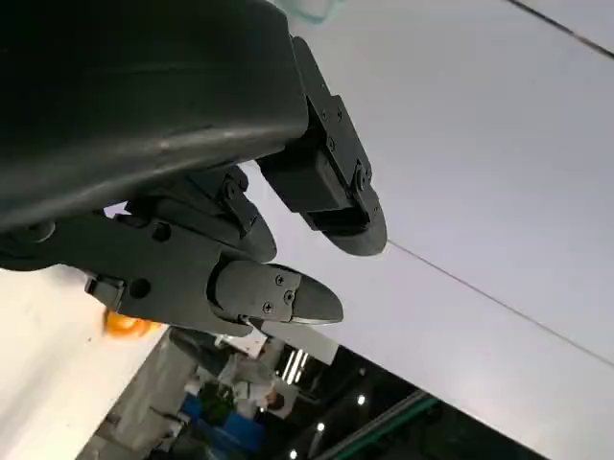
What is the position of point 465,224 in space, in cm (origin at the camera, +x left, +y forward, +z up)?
(-26.4, 64.9, 1.2)

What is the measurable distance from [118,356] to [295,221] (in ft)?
1.260

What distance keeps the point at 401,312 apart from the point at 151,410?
3.732m

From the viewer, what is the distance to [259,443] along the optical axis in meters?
4.893

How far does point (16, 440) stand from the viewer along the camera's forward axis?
377mm

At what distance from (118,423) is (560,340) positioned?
11.020 feet

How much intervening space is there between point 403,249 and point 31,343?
0.575m

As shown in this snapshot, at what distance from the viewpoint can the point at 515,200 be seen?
602mm

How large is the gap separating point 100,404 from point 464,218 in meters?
0.674

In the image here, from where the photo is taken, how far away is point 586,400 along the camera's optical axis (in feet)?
2.562

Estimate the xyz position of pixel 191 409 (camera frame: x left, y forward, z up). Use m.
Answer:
(1.546, 4.807, -2.295)

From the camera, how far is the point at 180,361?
394.2 centimetres

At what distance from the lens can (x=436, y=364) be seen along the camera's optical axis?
2.790 ft

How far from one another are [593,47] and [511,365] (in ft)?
2.012

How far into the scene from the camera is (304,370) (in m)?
4.617

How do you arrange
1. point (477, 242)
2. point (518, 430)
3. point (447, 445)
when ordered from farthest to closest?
point (447, 445) → point (518, 430) → point (477, 242)

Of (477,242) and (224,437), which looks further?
(224,437)

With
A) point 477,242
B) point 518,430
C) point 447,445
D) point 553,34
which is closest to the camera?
point 553,34

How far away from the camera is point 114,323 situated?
45.3cm

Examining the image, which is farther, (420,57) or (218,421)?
(218,421)

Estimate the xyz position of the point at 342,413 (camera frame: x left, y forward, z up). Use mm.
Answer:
(-361, 4553, -2214)

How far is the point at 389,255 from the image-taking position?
2.400ft
